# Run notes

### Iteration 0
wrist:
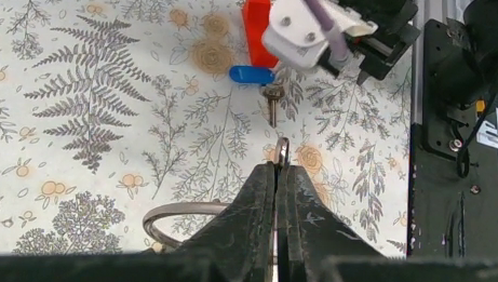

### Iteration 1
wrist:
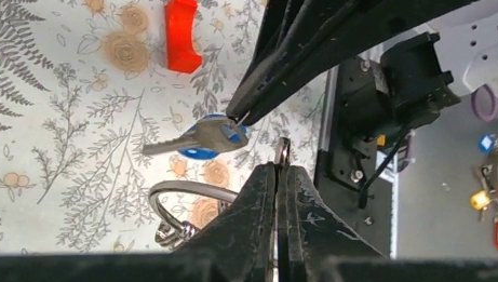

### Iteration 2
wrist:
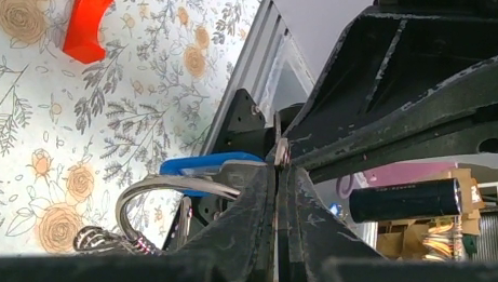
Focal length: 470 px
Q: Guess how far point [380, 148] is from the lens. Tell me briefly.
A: Its depth is about 16.3 centimetres.
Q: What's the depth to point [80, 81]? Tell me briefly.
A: 42.1 centimetres.
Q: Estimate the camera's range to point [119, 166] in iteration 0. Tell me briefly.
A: The camera is 40.3 centimetres from point [119, 166] in iteration 0.
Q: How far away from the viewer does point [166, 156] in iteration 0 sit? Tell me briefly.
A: Close to 41.8 centimetres.
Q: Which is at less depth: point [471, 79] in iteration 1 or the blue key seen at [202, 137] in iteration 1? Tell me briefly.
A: The blue key seen at [202, 137] in iteration 1 is nearer.
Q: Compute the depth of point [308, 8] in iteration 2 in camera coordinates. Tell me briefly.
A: Somewhere near 77.3 centimetres.
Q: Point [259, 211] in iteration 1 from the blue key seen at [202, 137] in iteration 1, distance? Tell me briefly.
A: approx 12.0 centimetres
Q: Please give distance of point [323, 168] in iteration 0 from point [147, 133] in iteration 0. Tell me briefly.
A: roughly 17.2 centimetres
